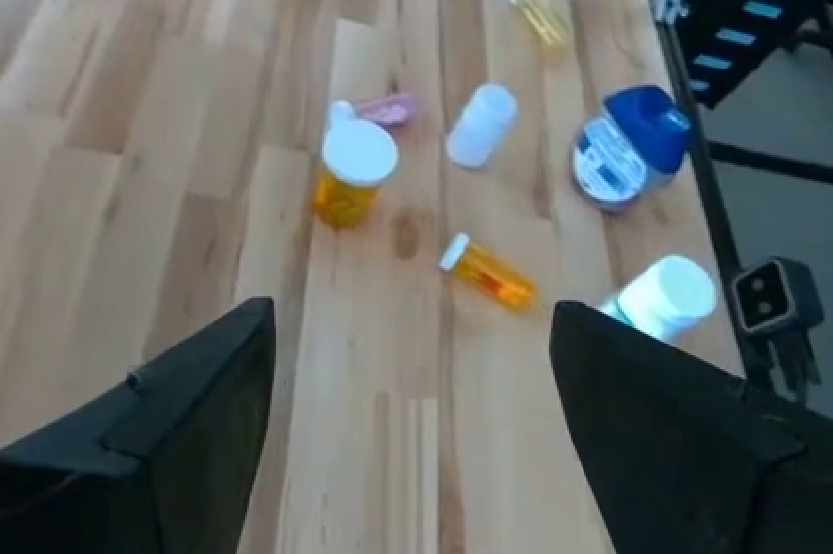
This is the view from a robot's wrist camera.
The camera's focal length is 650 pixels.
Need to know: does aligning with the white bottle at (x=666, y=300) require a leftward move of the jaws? no
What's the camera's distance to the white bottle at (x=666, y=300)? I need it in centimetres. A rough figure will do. 37 cm
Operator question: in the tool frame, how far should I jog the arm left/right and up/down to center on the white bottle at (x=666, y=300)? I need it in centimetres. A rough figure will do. 16 cm to the right; 11 cm down
